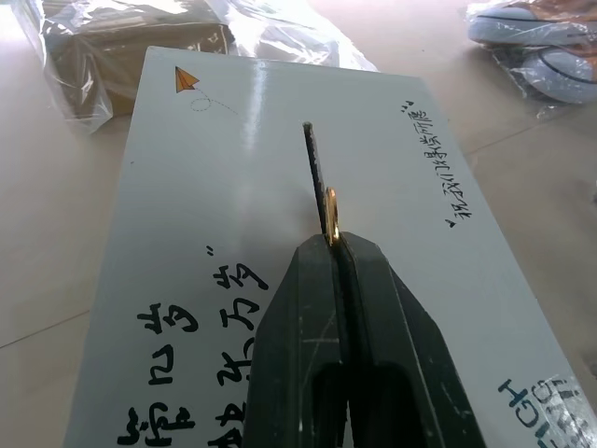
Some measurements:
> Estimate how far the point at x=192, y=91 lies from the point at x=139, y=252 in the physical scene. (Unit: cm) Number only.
6.7
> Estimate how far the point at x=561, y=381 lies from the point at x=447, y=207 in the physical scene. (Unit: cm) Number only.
6.0
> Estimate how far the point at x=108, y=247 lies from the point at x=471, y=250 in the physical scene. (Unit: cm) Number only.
10.8
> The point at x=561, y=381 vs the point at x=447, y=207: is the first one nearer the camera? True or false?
True.
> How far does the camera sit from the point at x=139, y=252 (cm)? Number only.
9.7
